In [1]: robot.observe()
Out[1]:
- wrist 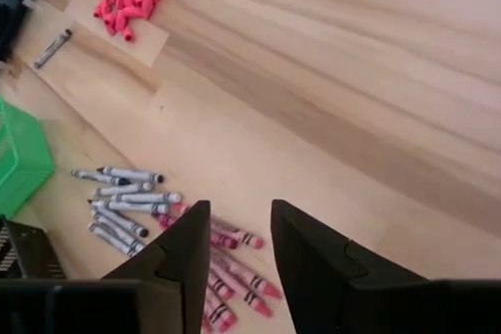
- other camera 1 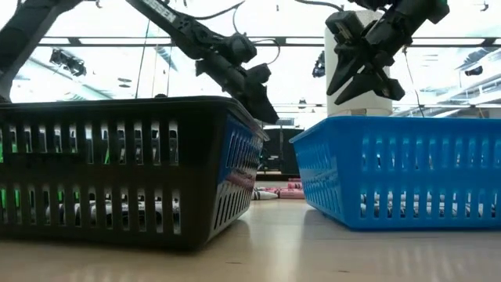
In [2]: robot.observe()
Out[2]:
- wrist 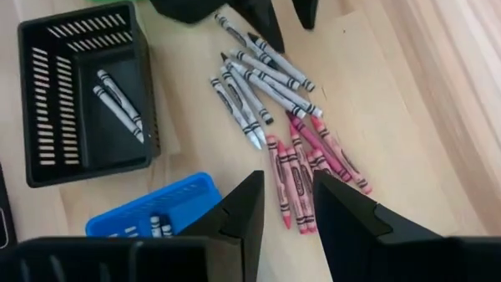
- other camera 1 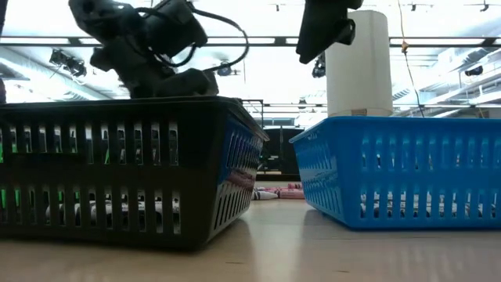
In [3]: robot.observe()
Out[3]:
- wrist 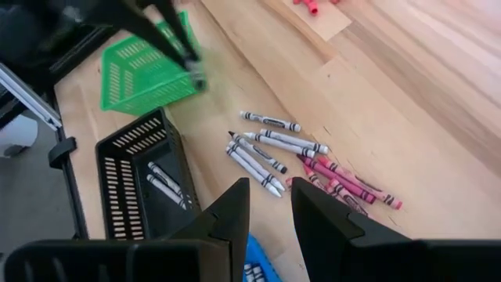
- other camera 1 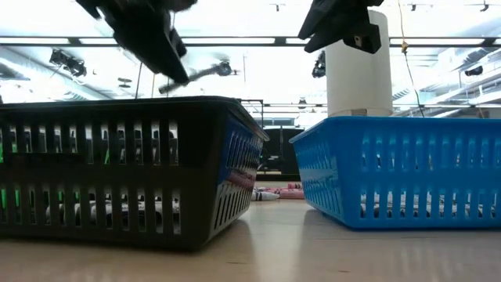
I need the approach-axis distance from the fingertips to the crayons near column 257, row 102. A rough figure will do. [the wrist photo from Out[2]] 172 mm
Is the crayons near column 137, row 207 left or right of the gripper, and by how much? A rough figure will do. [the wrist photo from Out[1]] left by 84 mm
